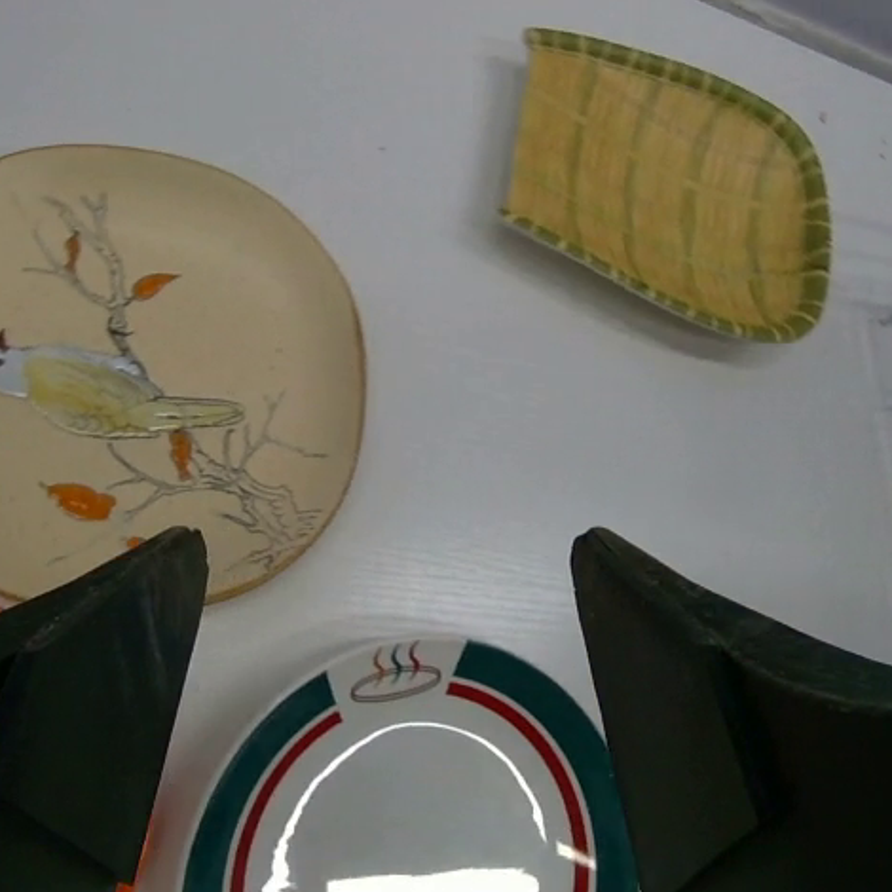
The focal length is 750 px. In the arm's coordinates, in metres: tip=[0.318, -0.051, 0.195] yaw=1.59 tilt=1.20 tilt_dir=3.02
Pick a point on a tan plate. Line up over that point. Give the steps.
Tan plate: at (105, 353)
Where the gripper would land: (260, 612)
Error right in the image ≈ -0.072 m
Error up in the image ≈ 0.104 m
Image right, in the arm's axes = (cos(yaw), sin(yaw)) = (cos(1.59), sin(1.59)) = (-0.019, 1.000)
Image up, in the arm's axes = (-sin(yaw), cos(yaw)) = (-1.000, -0.019)
Move = error right × image right + error up × image up = -0.072 × (-0.019, 1.000) + 0.104 × (-1.000, -0.019) = (-0.103, -0.074) m
Target = tip + move = (0.318, -0.051) + (-0.103, -0.074) = (0.215, -0.125) m
Length of the move = √((-0.103)² + (-0.074)²) = 0.127 m
Lined up already (within 0.02 m)? 0.127 ≥ 0.02, so no
